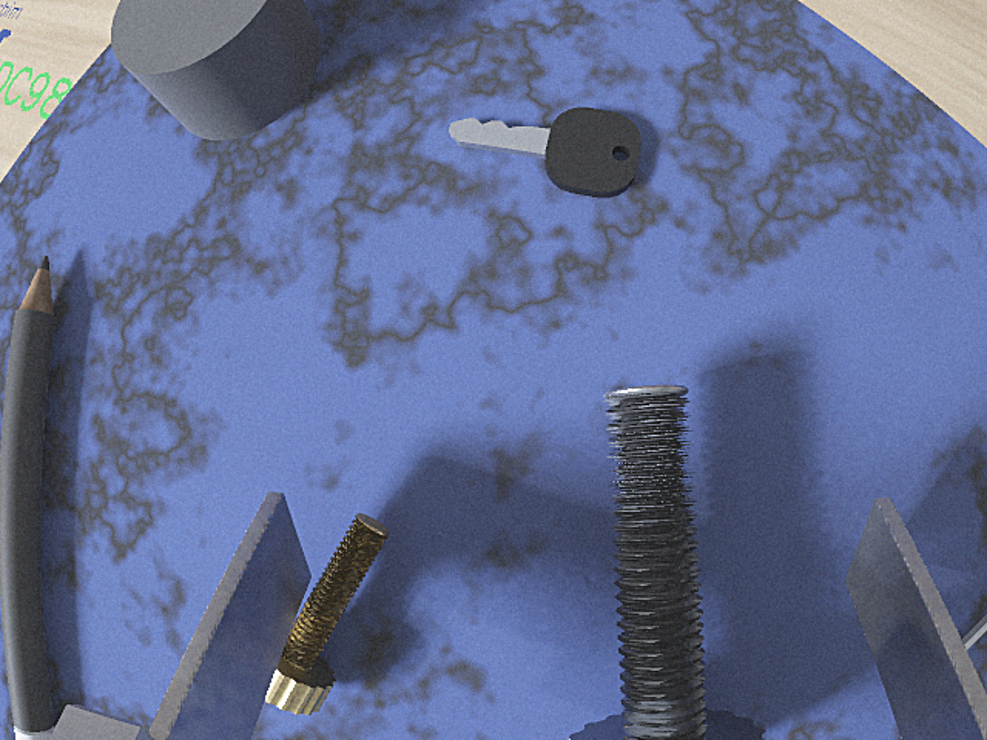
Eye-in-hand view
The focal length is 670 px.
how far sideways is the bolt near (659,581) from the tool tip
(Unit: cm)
right by 1.4
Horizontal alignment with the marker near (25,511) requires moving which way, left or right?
left
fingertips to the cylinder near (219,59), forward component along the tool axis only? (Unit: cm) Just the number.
4.5
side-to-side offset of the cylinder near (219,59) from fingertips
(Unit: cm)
left by 7.6
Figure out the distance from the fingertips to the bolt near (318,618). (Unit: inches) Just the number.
2.1
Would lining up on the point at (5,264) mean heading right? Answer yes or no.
No.
